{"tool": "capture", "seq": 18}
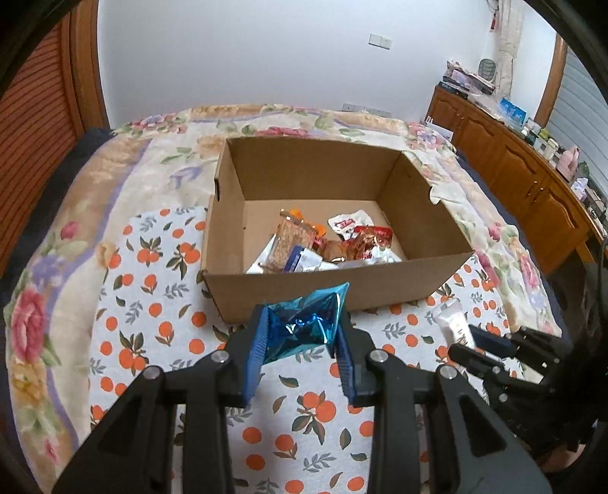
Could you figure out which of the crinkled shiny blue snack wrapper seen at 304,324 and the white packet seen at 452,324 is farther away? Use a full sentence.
Between the crinkled shiny blue snack wrapper seen at 304,324 and the white packet seen at 452,324, the greater distance from the camera belongs to the white packet.
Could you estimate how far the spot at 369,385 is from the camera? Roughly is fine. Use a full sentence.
Seen from the camera, the spot at 369,385 lies at a depth of 7 cm.
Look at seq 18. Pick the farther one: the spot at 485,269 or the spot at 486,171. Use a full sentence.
Between the spot at 486,171 and the spot at 485,269, the one that lies farther from the camera is the spot at 486,171.
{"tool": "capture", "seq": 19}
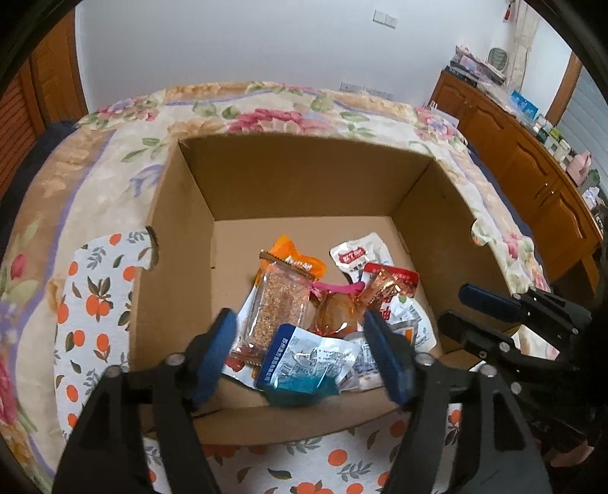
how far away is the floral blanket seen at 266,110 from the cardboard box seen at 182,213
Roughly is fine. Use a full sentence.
Measured in 3D, the distance from the cardboard box seen at 182,213 to the floral blanket seen at 266,110 is 50 cm.
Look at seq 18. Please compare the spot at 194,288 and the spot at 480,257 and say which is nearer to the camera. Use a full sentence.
Depth-wise, of the spot at 194,288 and the spot at 480,257, the nearer is the spot at 194,288.
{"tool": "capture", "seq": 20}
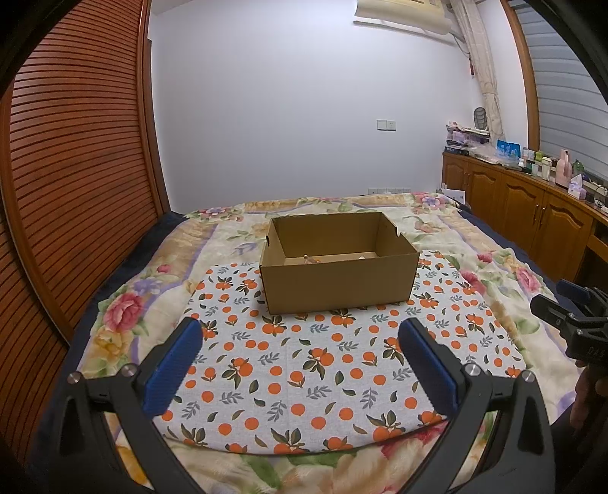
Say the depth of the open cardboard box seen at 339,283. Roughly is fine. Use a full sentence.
The range from the camera to the open cardboard box seen at 339,283 is 44 cm.
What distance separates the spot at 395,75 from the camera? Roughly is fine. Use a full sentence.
Measured from the camera, the spot at 395,75 is 145 cm away.
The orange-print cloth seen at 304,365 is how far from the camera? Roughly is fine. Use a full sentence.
The scene depth at the orange-print cloth seen at 304,365 is 36 cm.
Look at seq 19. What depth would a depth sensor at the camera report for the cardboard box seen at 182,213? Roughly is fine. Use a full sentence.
The range from the camera to the cardboard box seen at 182,213 is 19 cm.
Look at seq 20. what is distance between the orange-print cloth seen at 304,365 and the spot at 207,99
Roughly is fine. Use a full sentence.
The estimated distance from the spot at 207,99 to the orange-print cloth seen at 304,365 is 200 cm.
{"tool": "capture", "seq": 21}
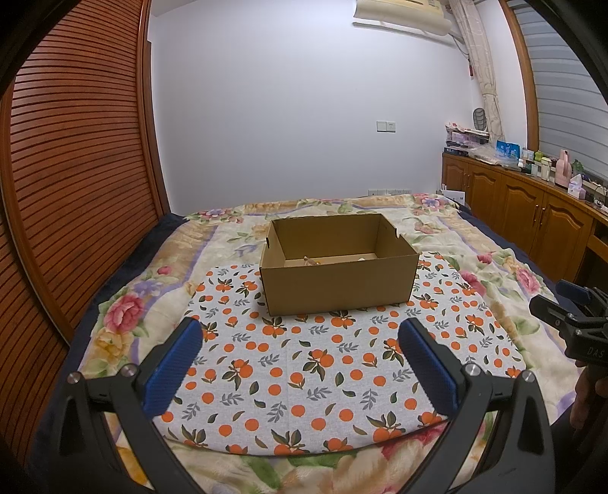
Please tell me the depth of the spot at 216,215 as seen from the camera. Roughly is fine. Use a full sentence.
In this image, the depth of the spot at 216,215 is roughly 111 cm.
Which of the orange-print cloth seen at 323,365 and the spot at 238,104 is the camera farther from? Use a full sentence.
Between the orange-print cloth seen at 323,365 and the spot at 238,104, the more distant from the lens is the spot at 238,104.
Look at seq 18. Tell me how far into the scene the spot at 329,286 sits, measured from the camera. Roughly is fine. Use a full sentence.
The camera sees the spot at 329,286 at a depth of 22 cm.
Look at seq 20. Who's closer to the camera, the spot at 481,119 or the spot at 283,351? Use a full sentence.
Of the spot at 283,351 and the spot at 481,119, the one nearer the lens is the spot at 283,351.
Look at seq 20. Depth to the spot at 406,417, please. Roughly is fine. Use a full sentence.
The spot at 406,417 lies at roughly 25 cm from the camera.
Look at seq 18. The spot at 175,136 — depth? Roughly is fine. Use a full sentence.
The range from the camera to the spot at 175,136 is 59 cm.
